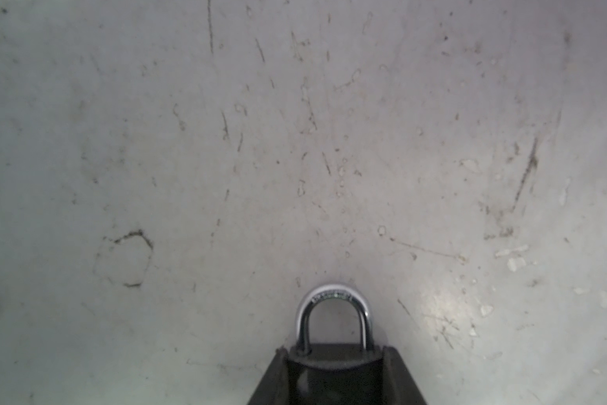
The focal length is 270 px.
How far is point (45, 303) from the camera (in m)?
0.101
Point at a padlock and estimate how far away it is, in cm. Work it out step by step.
Location: (335, 372)
Opposite edges: (287, 365), (382, 365)
Span in pixels = 382 − 287 = 95 px
Actual span ≈ 3.1 cm
Depth = focal length × actual span ÷ span in pixels = 270 × 3.1 ÷ 95 = 8.8 cm
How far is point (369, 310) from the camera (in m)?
0.094
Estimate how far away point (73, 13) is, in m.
0.091
